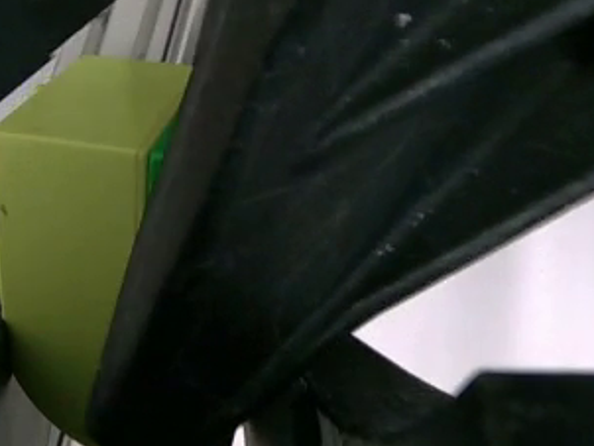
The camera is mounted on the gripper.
The surface at (217, 193) and the surface at (353, 297): distance?
2.4 cm
The surface at (217, 193) vs the surface at (541, 297): is the first one farther from the camera?
Options: No | Yes
No
The surface at (414, 61) to the surface at (541, 297), how far?
Options: 36.2 cm | 15.7 cm | 23.9 cm | 54.9 cm
54.9 cm
Estimate the distance that separates the surface at (321, 116) and the surface at (254, 409).
Options: 0.9 cm | 1.8 cm | 3.4 cm | 0.5 cm
3.4 cm
How far back from the lens is the surface at (351, 114)?
Options: 3.3 cm | 11.0 cm | 5.0 cm | 7.4 cm
7.4 cm
